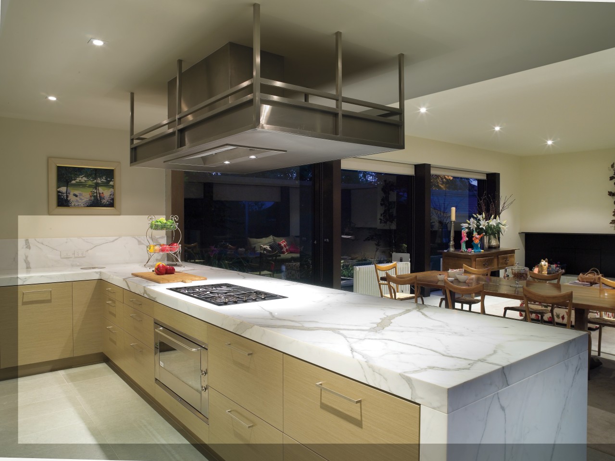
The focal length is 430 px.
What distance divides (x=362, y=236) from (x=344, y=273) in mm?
623

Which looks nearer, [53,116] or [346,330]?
[346,330]

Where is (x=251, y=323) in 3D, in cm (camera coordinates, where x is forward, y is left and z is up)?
(195, 25, -42)

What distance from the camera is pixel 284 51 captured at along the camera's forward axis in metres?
2.53

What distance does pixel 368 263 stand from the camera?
6.16 m

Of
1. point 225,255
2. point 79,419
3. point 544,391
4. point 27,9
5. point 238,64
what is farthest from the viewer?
point 225,255

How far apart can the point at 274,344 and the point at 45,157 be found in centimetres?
353

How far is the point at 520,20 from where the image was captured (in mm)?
2060

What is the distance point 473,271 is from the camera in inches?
195

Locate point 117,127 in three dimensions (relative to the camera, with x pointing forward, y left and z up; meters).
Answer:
(4.42, 1.93, 1.05)

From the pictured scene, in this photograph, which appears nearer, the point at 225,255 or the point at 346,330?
the point at 346,330

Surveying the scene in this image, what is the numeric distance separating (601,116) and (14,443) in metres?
6.51

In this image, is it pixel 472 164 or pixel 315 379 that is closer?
pixel 315 379

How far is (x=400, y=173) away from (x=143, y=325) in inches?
182

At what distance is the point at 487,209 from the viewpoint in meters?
8.15

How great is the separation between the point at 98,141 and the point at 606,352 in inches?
220

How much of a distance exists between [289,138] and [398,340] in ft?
3.64

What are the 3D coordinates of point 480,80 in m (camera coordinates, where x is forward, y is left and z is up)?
(2.99, -1.19, 1.03)

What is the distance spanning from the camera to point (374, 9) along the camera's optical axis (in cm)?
200

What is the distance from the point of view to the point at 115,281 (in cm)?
361

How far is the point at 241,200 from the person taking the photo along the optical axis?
191 inches

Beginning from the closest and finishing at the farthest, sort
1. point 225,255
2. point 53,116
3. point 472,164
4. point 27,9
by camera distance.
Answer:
point 27,9 → point 53,116 → point 225,255 → point 472,164

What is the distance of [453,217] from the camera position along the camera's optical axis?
21.6 feet
